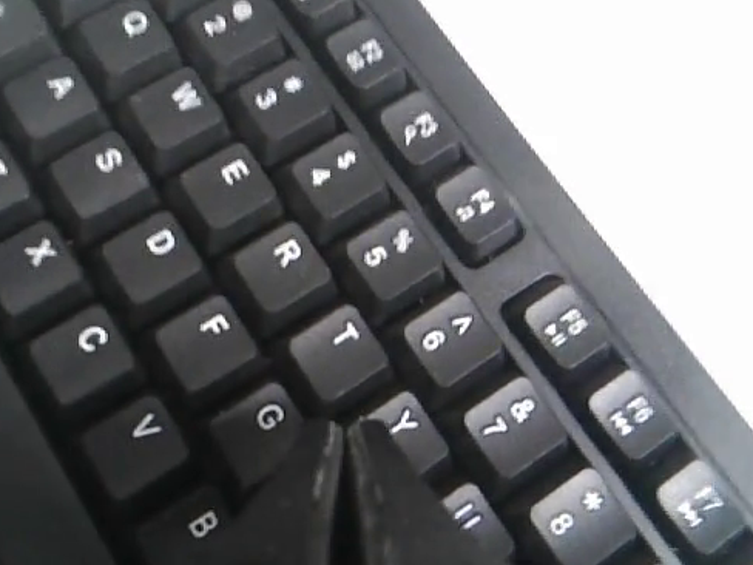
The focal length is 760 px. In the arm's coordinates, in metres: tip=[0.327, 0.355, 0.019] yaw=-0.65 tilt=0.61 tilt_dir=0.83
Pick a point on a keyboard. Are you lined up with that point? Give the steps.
Keyboard: pixel (175, 210)
Spot straight below the gripper: (337, 516)
Error right in the image ≈ -0.031 m
Error up in the image ≈ 0.056 m
Image right, in the arm's axes = (cos(yaw), sin(yaw)) = (cos(-0.65), sin(-0.65)) = (0.796, -0.605)
Image up, in the arm's axes = (-sin(yaw), cos(yaw)) = (0.605, 0.796)
Move = error right × image right + error up × image up = -0.031 × (0.796, -0.605) + 0.056 × (0.605, 0.796) = (0.009, 0.063) m
Target = tip + move = (0.327, 0.355) + (0.009, 0.063) = (0.336, 0.418) m
Length of the move = √(0.009² + 0.063²) = 0.064 m
Lined up (within 0.02 m)? 0.064 ≥ 0.02, so no
